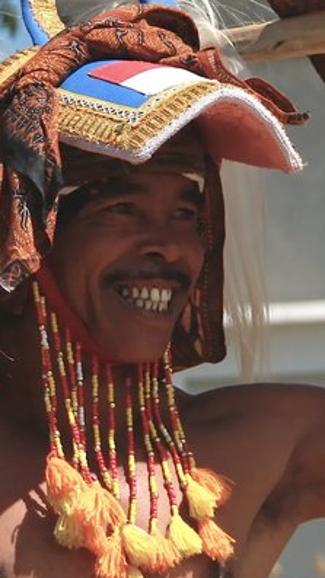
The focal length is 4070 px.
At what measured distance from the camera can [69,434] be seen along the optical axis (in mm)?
6492

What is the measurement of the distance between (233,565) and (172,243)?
1.77 feet

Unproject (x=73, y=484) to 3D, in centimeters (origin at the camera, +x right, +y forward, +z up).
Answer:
(-14, 629, -30)

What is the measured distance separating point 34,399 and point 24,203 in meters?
0.54

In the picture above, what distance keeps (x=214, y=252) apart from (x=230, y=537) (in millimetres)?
590

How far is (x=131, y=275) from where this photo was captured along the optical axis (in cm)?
640

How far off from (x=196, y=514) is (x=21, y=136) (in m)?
0.68

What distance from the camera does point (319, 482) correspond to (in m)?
6.83

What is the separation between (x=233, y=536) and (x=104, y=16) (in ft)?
2.94

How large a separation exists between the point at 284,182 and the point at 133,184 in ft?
75.0

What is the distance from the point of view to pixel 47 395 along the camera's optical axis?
6479mm

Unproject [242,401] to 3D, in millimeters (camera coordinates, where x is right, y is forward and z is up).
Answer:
(135, 6841, -189)

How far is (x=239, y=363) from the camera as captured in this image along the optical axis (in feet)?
23.6

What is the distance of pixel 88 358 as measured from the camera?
657 cm

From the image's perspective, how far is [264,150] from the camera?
6.71m

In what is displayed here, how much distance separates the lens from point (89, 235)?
21.3 ft

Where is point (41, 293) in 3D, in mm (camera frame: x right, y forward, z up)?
(-196, 6589, -7)

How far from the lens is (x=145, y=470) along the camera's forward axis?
21.4 ft
